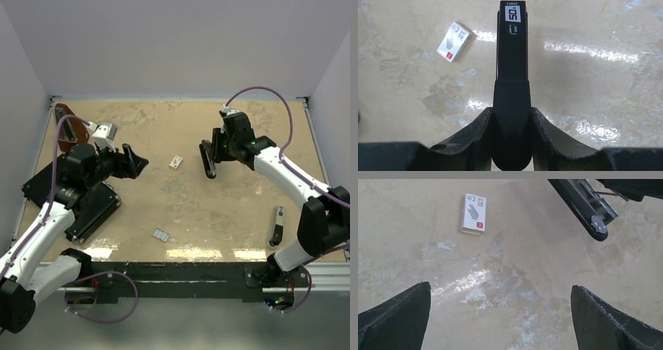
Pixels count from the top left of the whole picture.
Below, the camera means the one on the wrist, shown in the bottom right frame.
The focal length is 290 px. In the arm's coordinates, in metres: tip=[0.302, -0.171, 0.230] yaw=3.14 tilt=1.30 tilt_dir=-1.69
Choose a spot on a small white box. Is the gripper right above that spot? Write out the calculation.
Small white box: at (473, 214)
Where the gripper would land: (433, 337)
Gap right in the image ~ 0.031 m
Gap up in the image ~ 0.160 m
Image right, in the arm's axes = (cos(yaw), sin(yaw)) = (cos(3.14), sin(3.14)) = (-1.000, 0.002)
Image up, in the arm's axes = (-sin(yaw), cos(yaw)) = (-0.002, -1.000)
Move = gap right * image right + gap up * image up = 0.031 * (-1.000, 0.002) + 0.160 * (-0.002, -1.000) = (-0.031, -0.160) m
Goal = tip + move = (0.302, -0.171) + (-0.031, -0.160) = (0.271, -0.331) m
Distance to move = sqrt((-0.031)**2 + (-0.160)**2) = 0.163 m
Lined up (within 0.02 m)? 0.163 >= 0.02, so no
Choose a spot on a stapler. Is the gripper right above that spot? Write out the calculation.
Stapler: at (574, 190)
Where the gripper would land: (433, 337)
Gap right in the image ~ 0.147 m
Gap up in the image ~ 0.183 m
Image right, in the arm's axes = (cos(yaw), sin(yaw)) = (cos(3.14), sin(3.14)) = (-1.000, 0.002)
Image up, in the arm's axes = (-sin(yaw), cos(yaw)) = (-0.002, -1.000)
Move = gap right * image right + gap up * image up = 0.147 * (-1.000, 0.002) + 0.183 * (-0.002, -1.000) = (-0.147, -0.183) m
Goal = tip + move = (0.302, -0.171) + (-0.147, -0.183) = (0.155, -0.354) m
Distance to move = sqrt((-0.147)**2 + (-0.183)**2) = 0.235 m
Lined up (within 0.02 m)? 0.235 >= 0.02, so no
